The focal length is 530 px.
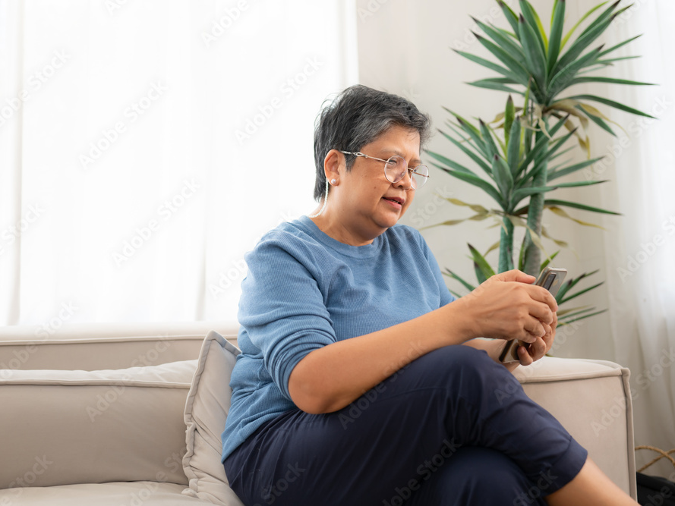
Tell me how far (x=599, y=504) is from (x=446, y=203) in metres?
1.84

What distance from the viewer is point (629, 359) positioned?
2252mm

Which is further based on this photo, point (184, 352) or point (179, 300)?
point (179, 300)

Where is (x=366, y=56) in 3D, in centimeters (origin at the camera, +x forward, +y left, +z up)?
(241, -13, 89)

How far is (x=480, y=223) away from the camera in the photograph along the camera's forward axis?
8.20 feet

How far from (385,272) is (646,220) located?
150 cm

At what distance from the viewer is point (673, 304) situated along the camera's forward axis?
208 centimetres

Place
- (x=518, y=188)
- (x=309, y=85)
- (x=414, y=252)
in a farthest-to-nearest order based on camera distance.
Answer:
1. (x=309, y=85)
2. (x=518, y=188)
3. (x=414, y=252)

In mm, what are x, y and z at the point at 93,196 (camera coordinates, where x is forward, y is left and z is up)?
(2034, 951, 219)

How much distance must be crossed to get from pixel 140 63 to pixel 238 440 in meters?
1.70

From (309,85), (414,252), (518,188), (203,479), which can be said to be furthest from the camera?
(309,85)

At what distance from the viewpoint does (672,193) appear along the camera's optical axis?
206 cm

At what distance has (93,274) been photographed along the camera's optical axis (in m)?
2.01

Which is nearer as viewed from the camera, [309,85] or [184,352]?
[184,352]

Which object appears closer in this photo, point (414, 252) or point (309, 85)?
point (414, 252)

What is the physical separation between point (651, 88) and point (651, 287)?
2.58 feet

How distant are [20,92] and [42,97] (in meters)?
0.08

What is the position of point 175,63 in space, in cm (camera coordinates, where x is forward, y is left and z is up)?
(216, 67, 78)

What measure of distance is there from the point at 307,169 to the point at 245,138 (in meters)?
0.30

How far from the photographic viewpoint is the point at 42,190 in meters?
1.97

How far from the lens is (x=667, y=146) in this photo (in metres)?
2.08

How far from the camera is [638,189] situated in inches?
86.4

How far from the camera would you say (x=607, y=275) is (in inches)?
93.2
